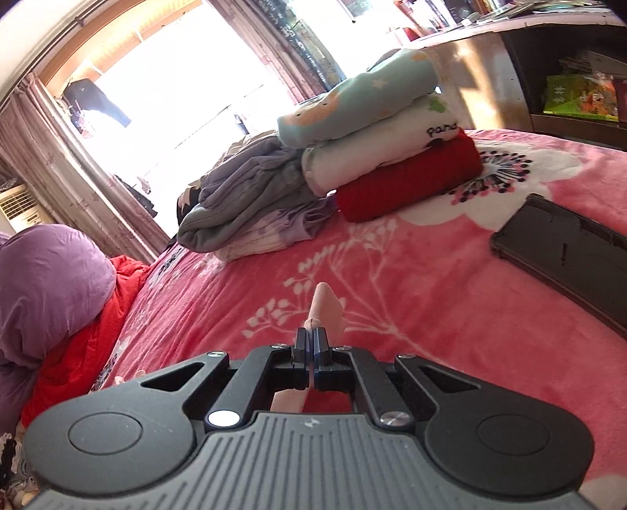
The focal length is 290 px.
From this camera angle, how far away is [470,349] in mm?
170

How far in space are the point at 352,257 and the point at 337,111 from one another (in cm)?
15.6

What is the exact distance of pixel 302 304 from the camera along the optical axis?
0.306 meters

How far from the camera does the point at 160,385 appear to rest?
7.1cm

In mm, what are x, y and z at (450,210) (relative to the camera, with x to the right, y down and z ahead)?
(147, -57, 275)

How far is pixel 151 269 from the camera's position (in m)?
0.968

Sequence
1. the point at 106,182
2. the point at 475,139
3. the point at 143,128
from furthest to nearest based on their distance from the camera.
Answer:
the point at 143,128 → the point at 106,182 → the point at 475,139

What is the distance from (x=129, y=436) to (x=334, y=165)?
0.313 metres

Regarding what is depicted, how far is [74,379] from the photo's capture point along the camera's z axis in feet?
1.673

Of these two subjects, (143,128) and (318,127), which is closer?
(318,127)

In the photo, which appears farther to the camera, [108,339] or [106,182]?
[106,182]

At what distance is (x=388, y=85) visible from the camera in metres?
0.238

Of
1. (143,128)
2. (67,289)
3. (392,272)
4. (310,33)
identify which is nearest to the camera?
(392,272)

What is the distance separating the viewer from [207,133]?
3037 millimetres

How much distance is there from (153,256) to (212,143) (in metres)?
1.802

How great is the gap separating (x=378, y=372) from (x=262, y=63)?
2310 mm

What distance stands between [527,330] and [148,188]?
341.9 centimetres

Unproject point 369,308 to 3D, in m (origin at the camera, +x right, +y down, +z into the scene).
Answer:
(0.053, 0.038, 0.251)

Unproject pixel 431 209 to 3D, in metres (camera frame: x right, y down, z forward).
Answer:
(0.134, -0.061, 0.297)

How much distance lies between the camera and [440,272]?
0.762ft

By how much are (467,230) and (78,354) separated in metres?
0.864

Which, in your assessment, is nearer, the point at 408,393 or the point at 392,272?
the point at 408,393

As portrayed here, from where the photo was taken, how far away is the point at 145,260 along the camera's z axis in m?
1.923
